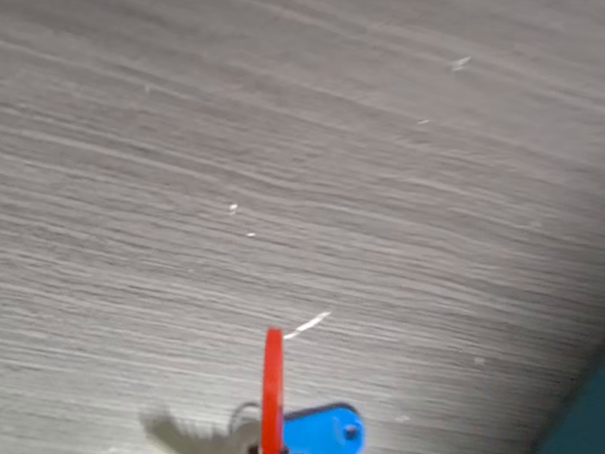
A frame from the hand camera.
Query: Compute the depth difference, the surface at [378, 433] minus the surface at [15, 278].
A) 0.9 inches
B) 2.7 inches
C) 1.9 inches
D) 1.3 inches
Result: C
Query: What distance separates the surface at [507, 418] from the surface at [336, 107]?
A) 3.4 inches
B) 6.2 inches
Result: B
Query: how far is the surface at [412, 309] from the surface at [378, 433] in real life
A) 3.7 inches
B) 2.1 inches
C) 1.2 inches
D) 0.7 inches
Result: B
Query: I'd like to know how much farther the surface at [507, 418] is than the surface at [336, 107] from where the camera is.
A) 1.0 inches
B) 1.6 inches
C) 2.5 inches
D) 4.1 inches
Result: B
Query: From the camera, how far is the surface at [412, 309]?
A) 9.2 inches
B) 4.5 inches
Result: A
